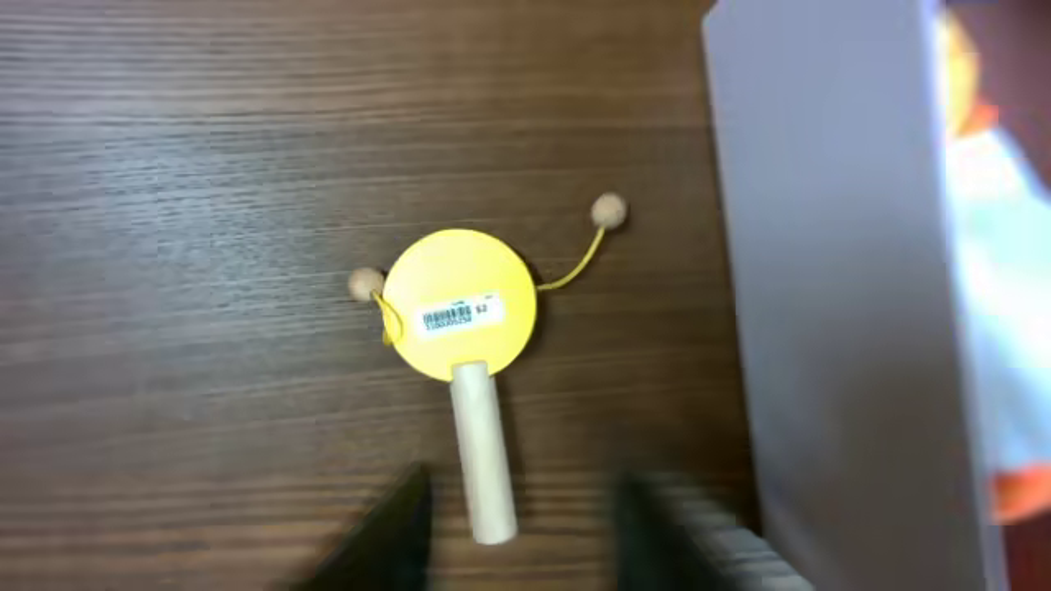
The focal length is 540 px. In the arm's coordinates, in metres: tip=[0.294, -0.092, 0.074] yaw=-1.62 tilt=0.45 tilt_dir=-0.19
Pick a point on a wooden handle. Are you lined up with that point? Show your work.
Wooden handle: pixel (477, 407)
Going straight down, the gripper lands at: (505, 392)
Offset right in the image ~ -0.010 m
Offset up in the image ~ -0.001 m
Image right, in the arm's axes = (cos(yaw), sin(yaw)) = (cos(-1.62), sin(-1.62)) = (-0.049, -0.999)
Image up, in the arm's axes = (-sin(yaw), cos(yaw)) = (0.999, -0.049)
Move = offset right * image right + offset up * image up = -0.010 * (-0.049, -0.999) + (-0.001) * (0.999, -0.049) = (-0.001, 0.010) m
New position = tip + move = (0.294, -0.092) + (-0.001, 0.010) = (0.293, -0.082) m
Length of the move = sqrt((-0.001)**2 + 0.010**2) = 0.010 m
Lined up (within 0.02 m)? 0.010 < 0.02, so yes
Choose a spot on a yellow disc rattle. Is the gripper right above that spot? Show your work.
Yellow disc rattle: pixel (454, 296)
Going straight down, the gripper lands at: (505, 392)
Offset right in the image ~ -0.018 m
Offset up in the image ~ 0.033 m
Image right, in the arm's axes = (cos(yaw), sin(yaw)) = (cos(-1.62), sin(-1.62)) = (-0.049, -0.999)
Image up, in the arm's axes = (-sin(yaw), cos(yaw)) = (0.999, -0.049)
Move = offset right * image right + offset up * image up = -0.018 * (-0.049, -0.999) + 0.033 * (0.999, -0.049) = (0.034, 0.016) m
New position = tip + move = (0.294, -0.092) + (0.034, 0.016) = (0.328, -0.076) m
Length of the move = sqrt(0.034**2 + 0.016**2) = 0.038 m
Lined up (within 0.02 m)? 0.038 >= 0.02, so no
